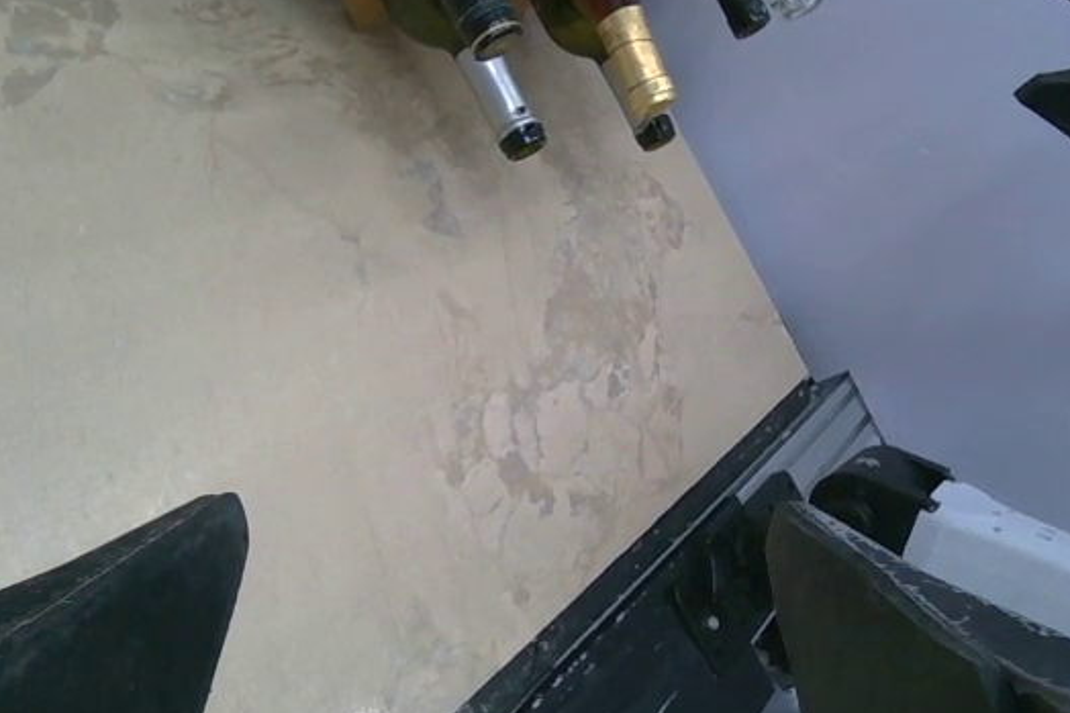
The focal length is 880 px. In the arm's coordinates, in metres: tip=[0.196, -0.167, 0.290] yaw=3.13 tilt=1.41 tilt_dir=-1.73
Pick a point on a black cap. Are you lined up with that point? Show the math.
Black cap: pixel (521, 144)
Spot straight below the gripper: (37, 705)
Gap right in the image ≈ 0.158 m
Gap up in the image ≈ 0.321 m
Image right, in the arm's axes = (cos(yaw), sin(yaw)) = (cos(3.13), sin(3.13)) = (-1.000, 0.012)
Image up, in the arm's axes = (-sin(yaw), cos(yaw)) = (-0.012, -1.000)
Move = gap right · image right + gap up · image up = 0.158 · (-1.000, 0.012) + 0.321 · (-0.012, -1.000) = (-0.162, -0.319) m
Target = tip + move = (0.196, -0.167) + (-0.162, -0.319) = (0.034, -0.486) m
Distance to move = √((-0.162)² + (-0.319)²) = 0.358 m
Lined up (within 0.02 m)? 0.358 ≥ 0.02, so no
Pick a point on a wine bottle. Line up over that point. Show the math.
Wine bottle: pixel (419, 27)
Spot straight below the gripper: (37, 705)
Gap right in the image ≈ 0.091 m
Gap up in the image ≈ 0.383 m
Image right, in the arm's axes = (cos(yaw), sin(yaw)) = (cos(3.13), sin(3.13)) = (-1.000, 0.012)
Image up, in the arm's axes = (-sin(yaw), cos(yaw)) = (-0.012, -1.000)
Move = gap right · image right + gap up · image up = 0.091 · (-1.000, 0.012) + 0.383 · (-0.012, -1.000) = (-0.096, -0.382) m
Target = tip + move = (0.196, -0.167) + (-0.096, -0.382) = (0.100, -0.549) m
Distance to move = √((-0.096)² + (-0.382)²) = 0.394 m
Lined up already (within 0.02 m)? 0.394 ≥ 0.02, so no
